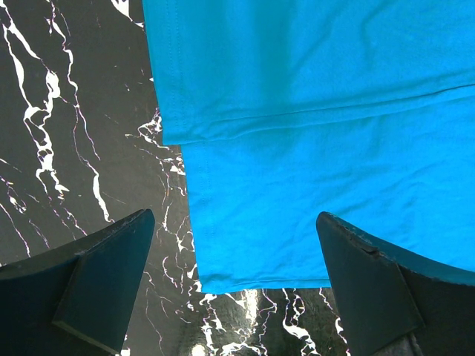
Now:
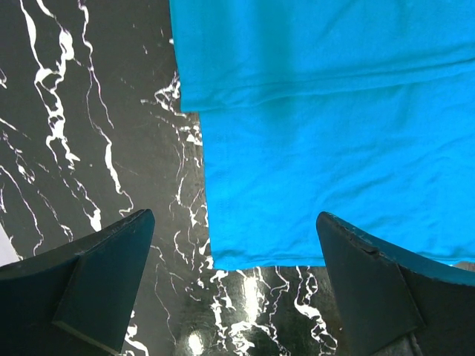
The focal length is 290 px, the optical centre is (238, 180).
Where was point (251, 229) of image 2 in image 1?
[236, 254]
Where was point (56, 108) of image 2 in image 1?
[44, 143]
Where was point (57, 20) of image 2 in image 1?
[43, 62]
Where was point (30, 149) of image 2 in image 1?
[21, 181]
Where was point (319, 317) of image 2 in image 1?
[308, 337]
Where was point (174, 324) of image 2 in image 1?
[166, 346]
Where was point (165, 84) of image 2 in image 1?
[147, 119]
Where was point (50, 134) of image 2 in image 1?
[40, 167]
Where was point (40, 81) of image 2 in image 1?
[29, 117]
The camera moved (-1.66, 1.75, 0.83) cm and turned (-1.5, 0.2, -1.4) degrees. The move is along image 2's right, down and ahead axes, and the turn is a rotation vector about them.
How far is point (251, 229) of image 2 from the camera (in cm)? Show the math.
Match in image 1: (236, 254)
Lens distortion: small
Without the rotation = (236, 254) rotated by (1.5, -0.2, 1.4) degrees = (233, 246)
Shift in x = 233 - 251 = -18 px
Pixels from centre = 233 - 238 = -5 px
Depth = (focal length * move right - pixels from centre * move ahead) / shift = (290 * (-1.66) - (-5) * 0.83) / (-18) = (-481.4 - (-4.15)) / (-18) = -477.25 / (-18) = 26.5 cm
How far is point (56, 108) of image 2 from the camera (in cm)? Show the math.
Match in image 1: (44, 143)
Lens distortion: small
Without the rotation = (44, 143) rotated by (1.5, -0.2, 1.4) degrees = (43, 130)
Shift in y = 130 - 108 = 22 px
Pixels from centre = 130 - 180 = -50 px
Depth = (focal length * move down - pixels from centre * move ahead) / shift = (290 * 1.75 - (-50) * 0.83) / 22 = (507.5 - (-41.5)) / 22 = 549 / 22 = 25.0 cm
